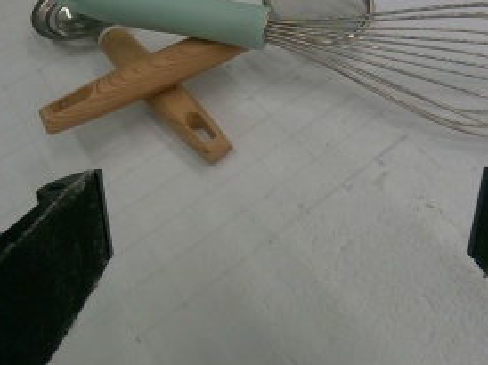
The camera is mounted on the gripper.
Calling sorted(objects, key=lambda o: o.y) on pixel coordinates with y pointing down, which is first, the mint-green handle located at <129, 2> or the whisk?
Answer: The mint-green handle
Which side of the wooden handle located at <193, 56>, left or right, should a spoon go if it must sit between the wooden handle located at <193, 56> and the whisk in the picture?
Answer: Right
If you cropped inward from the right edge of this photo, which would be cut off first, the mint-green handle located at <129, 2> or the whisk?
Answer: The whisk
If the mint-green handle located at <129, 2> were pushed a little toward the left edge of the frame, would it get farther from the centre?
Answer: Yes
